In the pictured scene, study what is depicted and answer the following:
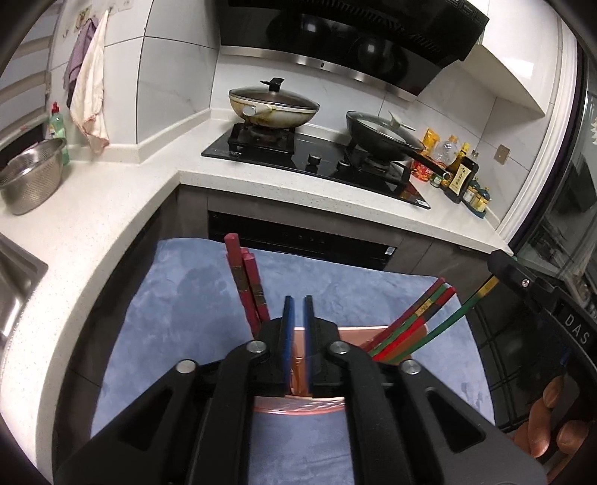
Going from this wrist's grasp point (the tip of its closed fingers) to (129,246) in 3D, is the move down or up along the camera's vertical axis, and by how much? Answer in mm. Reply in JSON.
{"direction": "up", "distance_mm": 28}

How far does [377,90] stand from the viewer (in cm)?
84.7

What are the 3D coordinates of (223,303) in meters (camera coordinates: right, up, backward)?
(-0.121, -0.098, -0.342)

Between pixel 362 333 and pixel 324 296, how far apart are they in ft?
0.627

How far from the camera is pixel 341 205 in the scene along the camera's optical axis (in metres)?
0.583

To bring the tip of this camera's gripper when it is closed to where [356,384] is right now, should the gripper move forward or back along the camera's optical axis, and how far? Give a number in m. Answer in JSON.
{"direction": "back", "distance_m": 0.070}

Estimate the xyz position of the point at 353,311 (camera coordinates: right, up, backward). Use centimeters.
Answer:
(9.6, -12.3, -39.0)

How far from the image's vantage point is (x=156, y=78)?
418 millimetres

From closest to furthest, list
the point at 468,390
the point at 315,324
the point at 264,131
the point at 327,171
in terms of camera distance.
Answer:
the point at 315,324
the point at 468,390
the point at 327,171
the point at 264,131

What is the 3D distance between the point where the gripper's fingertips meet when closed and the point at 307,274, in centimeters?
29.9

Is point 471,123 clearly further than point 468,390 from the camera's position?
Yes

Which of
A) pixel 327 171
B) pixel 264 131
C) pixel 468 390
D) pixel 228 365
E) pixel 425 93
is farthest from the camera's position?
pixel 425 93

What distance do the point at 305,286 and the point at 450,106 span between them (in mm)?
1185

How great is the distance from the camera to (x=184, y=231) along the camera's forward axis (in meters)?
0.651

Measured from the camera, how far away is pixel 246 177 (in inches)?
21.54

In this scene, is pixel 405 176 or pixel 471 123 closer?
pixel 405 176

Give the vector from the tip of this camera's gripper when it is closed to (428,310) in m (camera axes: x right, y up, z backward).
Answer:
(0.120, -0.029, -0.051)

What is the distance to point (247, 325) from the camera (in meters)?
0.326

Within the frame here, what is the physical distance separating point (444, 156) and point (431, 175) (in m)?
0.167

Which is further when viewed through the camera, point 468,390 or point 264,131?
point 264,131

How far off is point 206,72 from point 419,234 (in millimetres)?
1033

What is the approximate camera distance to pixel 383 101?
0.880 meters

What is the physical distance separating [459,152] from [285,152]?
34.33 inches

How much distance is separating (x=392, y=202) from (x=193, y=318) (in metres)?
0.615

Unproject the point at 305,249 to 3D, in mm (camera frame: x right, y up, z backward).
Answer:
(20, -22, -703)

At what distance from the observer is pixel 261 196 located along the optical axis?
565 millimetres

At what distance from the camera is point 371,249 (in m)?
0.704
